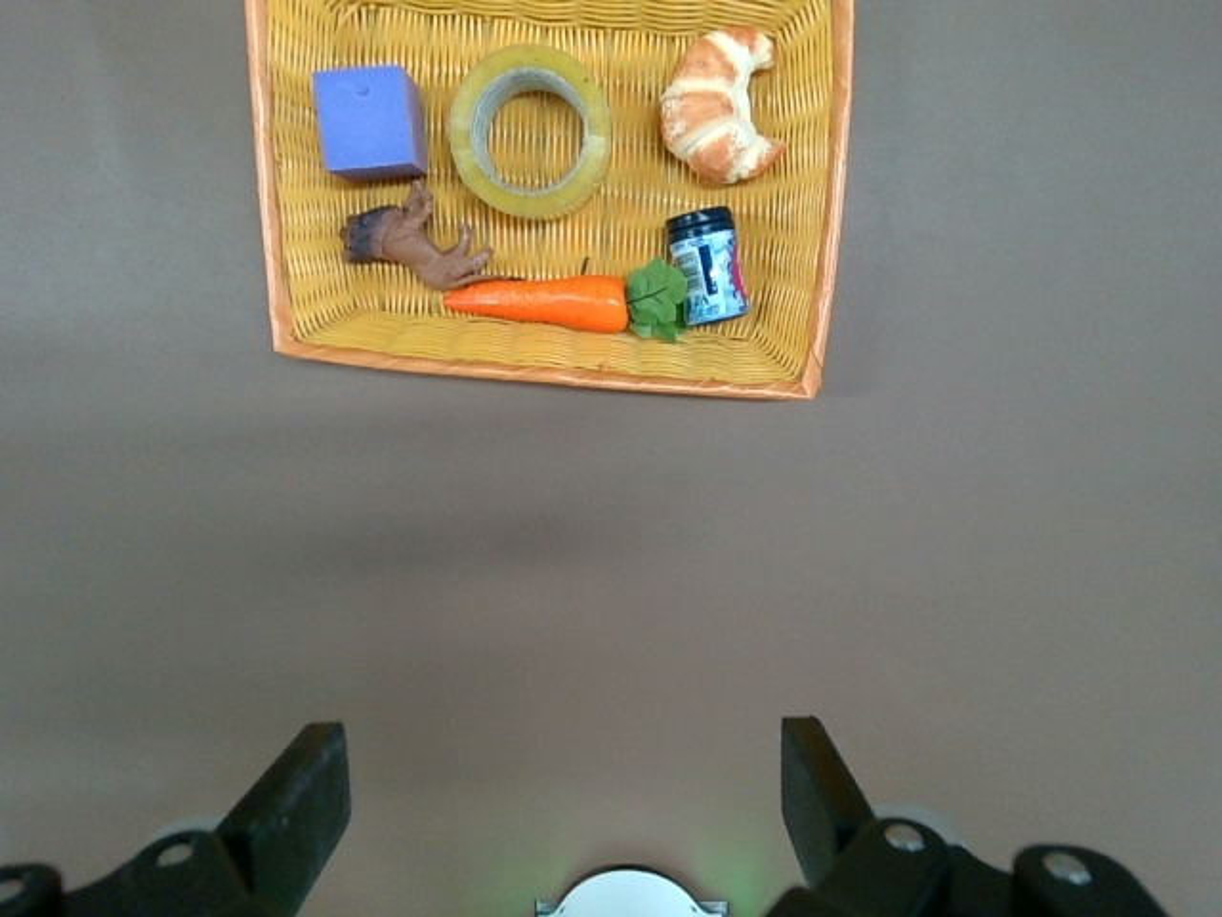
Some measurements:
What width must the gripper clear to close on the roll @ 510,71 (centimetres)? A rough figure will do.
It measures about 11cm.
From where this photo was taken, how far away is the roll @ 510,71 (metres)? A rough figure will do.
Maybe 0.50m.
